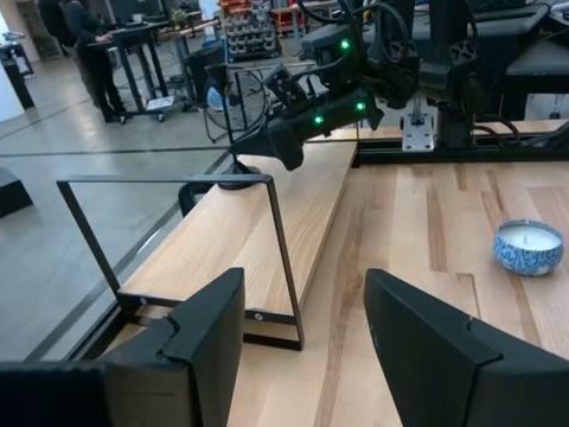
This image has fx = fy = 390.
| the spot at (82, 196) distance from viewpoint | 9.4 ft |
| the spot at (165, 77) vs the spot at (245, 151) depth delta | 13.5 ft |
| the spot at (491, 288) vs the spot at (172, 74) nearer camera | The spot at (491, 288) |
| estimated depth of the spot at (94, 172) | 10.5 ft |
